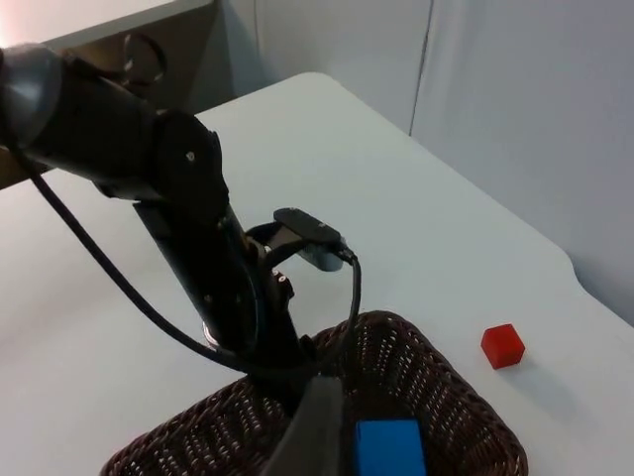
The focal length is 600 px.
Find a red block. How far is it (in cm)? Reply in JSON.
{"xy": [502, 346], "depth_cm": 57.6}
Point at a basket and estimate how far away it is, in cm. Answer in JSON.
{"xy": [456, 421], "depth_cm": 51.1}
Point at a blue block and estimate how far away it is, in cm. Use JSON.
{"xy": [388, 449], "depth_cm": 46.5}
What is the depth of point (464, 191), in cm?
75.9
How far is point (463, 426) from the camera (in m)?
0.506
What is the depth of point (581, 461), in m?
0.533
